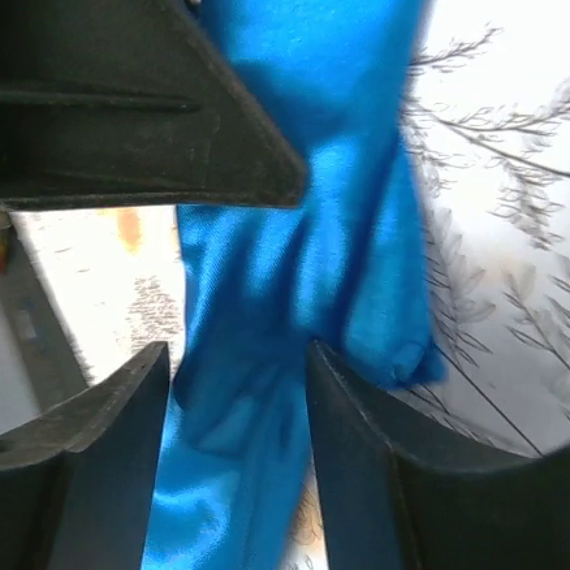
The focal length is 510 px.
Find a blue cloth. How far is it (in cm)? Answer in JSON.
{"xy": [316, 39], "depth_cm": 12.0}
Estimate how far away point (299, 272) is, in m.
0.14
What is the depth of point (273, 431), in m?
0.16
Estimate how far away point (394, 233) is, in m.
0.12
